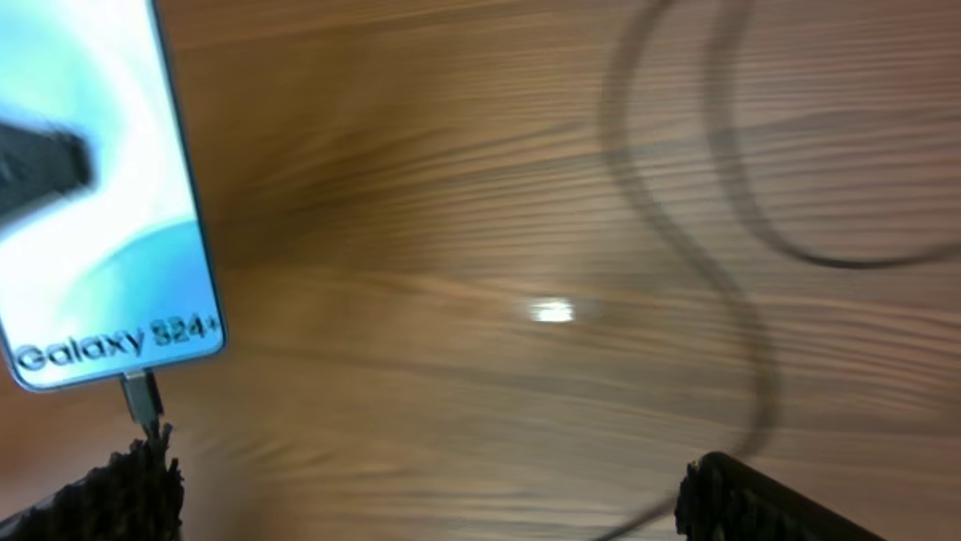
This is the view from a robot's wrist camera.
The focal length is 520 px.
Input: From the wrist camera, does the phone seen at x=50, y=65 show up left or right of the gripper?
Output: Left
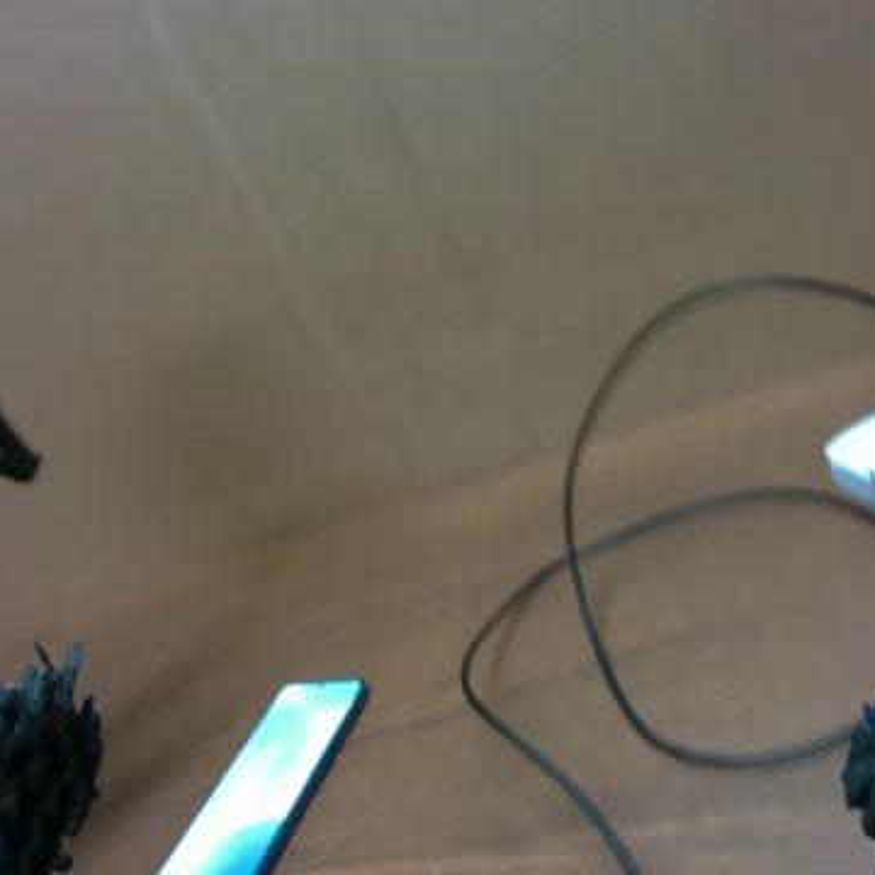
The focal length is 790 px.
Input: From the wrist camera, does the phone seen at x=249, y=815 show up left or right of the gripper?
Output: Left
